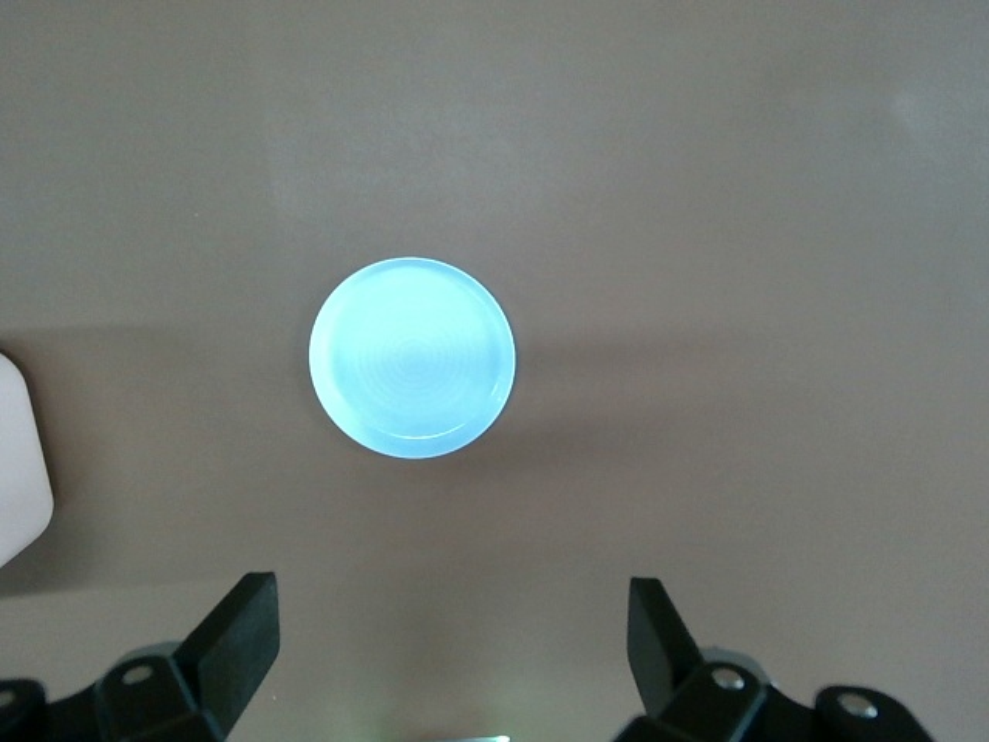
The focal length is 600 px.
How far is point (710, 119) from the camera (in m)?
0.519
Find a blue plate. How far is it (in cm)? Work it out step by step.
Pixel: (410, 356)
Opposite edges: (309, 357), (516, 357)
Span in pixels = 516 - 309 = 207 px
Real span ≈ 18.6 cm
Distance from the camera = focal length · real span / span in pixels = 600 · 18.6 / 207 = 53.9 cm
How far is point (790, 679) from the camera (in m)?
0.647
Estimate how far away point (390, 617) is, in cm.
61.2
